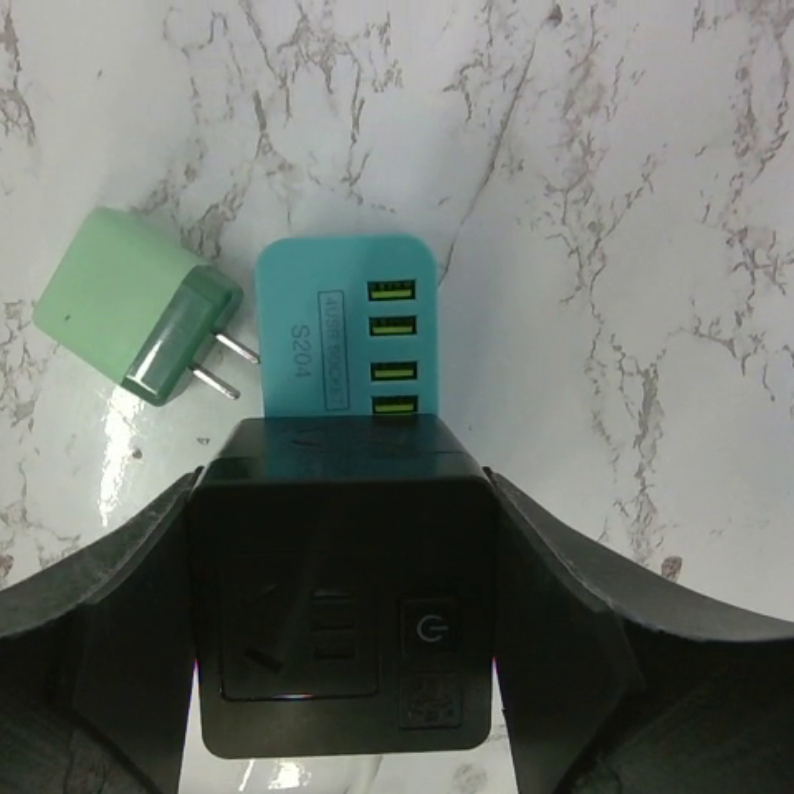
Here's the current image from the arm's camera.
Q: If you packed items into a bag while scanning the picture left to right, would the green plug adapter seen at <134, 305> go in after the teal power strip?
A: No
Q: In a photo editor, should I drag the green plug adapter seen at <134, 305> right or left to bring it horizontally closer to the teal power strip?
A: Right
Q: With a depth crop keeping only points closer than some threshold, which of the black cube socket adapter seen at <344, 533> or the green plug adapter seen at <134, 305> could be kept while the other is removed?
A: The black cube socket adapter
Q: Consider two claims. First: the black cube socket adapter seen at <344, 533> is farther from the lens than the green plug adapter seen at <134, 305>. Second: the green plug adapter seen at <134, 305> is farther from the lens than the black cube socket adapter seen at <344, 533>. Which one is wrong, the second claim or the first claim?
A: The first claim
